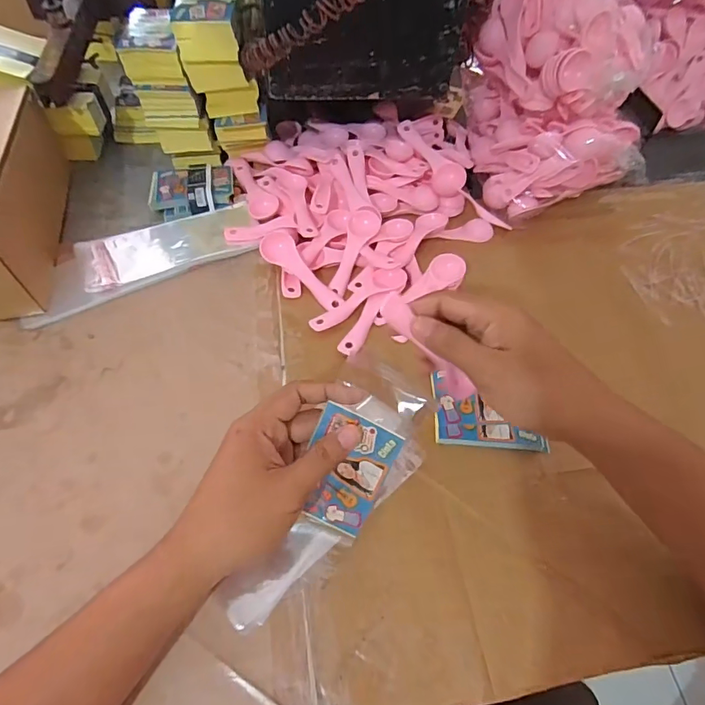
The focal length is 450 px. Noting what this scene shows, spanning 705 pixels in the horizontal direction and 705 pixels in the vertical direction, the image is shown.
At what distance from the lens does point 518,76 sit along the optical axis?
0.490m

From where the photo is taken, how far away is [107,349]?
0.421 m

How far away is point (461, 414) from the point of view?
0.396m

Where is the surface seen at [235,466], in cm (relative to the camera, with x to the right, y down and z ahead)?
(-7.4, 7.2, 28.2)

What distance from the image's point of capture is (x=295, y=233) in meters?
0.503

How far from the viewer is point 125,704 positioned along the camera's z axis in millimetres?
281

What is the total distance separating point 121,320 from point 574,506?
442 millimetres

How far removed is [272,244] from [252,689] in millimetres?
377

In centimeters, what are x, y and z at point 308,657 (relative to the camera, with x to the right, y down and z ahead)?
(-3.0, 20.8, 30.6)

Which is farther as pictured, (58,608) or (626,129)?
(626,129)

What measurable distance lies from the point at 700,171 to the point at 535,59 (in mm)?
351

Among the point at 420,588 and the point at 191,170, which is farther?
the point at 191,170

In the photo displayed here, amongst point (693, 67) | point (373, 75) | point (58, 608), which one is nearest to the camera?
point (58, 608)

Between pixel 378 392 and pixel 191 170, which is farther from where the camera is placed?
pixel 191 170

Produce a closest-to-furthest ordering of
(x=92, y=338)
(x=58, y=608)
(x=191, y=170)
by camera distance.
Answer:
1. (x=58, y=608)
2. (x=92, y=338)
3. (x=191, y=170)

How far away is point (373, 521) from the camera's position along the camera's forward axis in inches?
13.90

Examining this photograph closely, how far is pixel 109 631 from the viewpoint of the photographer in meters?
0.249

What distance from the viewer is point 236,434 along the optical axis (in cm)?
29.4

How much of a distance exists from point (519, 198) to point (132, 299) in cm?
44.7

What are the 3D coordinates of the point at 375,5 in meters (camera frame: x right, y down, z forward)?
(0.023, -0.333, 0.431)

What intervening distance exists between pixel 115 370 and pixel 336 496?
238 mm

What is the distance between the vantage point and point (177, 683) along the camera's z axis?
290 millimetres

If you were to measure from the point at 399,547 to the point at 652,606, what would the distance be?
188 mm
